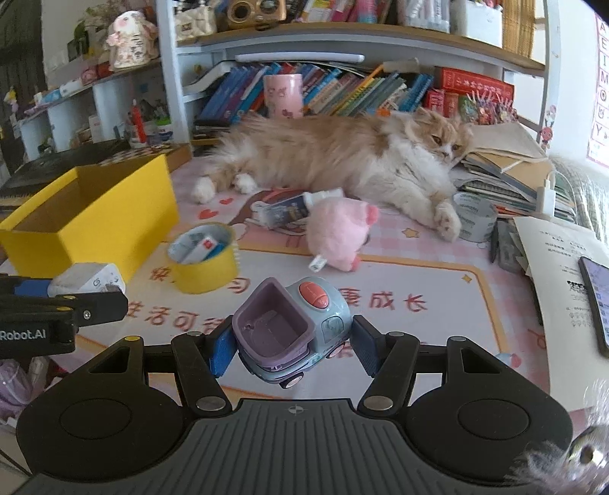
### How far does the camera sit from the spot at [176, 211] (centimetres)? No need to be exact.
42 centimetres

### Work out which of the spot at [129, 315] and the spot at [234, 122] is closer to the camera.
the spot at [129, 315]

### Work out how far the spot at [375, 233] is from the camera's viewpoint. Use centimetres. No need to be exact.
39 centimetres

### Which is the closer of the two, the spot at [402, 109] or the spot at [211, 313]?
the spot at [211, 313]

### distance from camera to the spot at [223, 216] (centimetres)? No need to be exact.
44 centimetres

